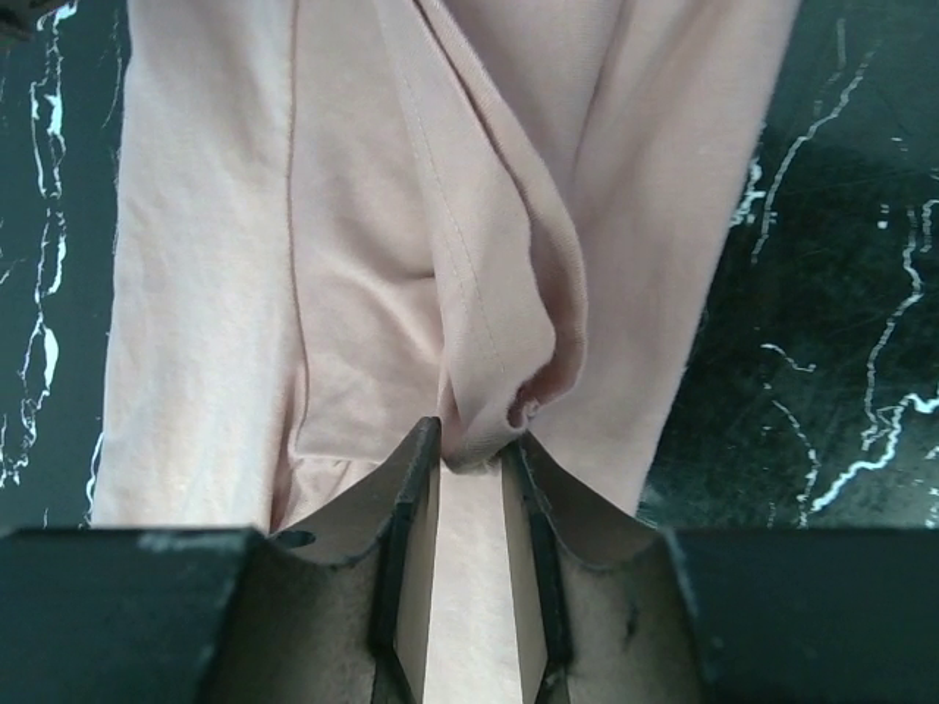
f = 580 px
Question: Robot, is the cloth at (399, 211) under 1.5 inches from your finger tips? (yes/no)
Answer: No

